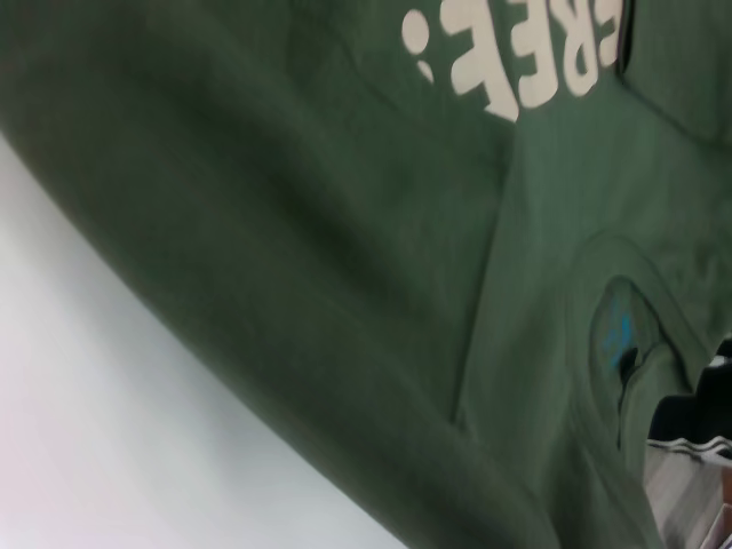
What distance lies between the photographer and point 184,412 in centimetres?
17.3

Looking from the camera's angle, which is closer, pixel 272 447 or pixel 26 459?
pixel 26 459

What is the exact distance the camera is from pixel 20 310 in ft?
0.472

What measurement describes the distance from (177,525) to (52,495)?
3.4 centimetres

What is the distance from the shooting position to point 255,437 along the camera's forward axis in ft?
0.620

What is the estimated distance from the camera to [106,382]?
15.8cm

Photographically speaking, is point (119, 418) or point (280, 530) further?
point (280, 530)

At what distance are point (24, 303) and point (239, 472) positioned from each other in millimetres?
73

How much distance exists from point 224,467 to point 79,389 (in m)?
0.046

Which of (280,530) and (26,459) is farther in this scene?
(280,530)

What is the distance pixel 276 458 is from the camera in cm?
19.5

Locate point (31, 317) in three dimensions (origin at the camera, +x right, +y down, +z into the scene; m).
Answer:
(-0.068, 0.008, 0.146)

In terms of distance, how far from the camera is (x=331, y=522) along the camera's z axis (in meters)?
0.212

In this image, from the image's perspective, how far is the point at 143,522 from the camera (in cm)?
16.7

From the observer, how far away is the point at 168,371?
0.169m

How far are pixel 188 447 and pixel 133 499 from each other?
0.67 inches

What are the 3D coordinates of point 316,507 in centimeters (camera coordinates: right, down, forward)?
(-1.2, 6.8, 20.7)

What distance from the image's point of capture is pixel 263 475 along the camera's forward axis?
19.2 cm

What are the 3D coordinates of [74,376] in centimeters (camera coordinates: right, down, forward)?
(-6.1, 2.1, 15.3)
